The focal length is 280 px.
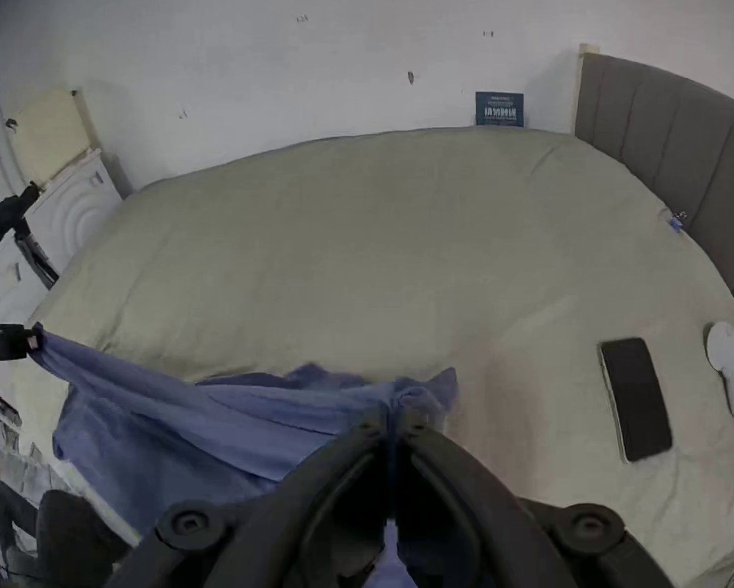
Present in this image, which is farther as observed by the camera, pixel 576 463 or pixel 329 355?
pixel 329 355

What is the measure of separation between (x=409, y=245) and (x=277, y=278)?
207 mm

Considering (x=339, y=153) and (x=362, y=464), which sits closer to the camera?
(x=362, y=464)

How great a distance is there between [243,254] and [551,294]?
0.498m

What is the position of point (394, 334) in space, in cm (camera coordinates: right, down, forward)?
(3.0, 4.7, 32.1)

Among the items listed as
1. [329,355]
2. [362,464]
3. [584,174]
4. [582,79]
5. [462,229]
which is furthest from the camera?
[582,79]

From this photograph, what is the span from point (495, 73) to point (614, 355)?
94.6 centimetres

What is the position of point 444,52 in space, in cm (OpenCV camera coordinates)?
(23.2, -78.7, 68.2)

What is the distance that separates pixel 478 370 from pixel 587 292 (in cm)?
18.7

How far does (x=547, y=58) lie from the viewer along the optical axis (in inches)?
23.42

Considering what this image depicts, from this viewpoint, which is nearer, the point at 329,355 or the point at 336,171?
the point at 329,355

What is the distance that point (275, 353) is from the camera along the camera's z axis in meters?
0.334

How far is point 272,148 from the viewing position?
101.6 cm

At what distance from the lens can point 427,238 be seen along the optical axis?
422mm

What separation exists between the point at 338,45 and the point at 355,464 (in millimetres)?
1088

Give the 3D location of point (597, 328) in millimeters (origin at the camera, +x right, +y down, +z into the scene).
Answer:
(269, 43, 259)

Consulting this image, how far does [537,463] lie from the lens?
19.8 cm

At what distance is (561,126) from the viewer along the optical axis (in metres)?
0.752

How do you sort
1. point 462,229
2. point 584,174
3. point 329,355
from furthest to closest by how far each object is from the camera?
point 584,174
point 462,229
point 329,355

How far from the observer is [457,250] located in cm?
39.2

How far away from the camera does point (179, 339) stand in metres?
0.378

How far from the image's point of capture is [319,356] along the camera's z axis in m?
0.321

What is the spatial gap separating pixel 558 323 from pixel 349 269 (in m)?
0.287
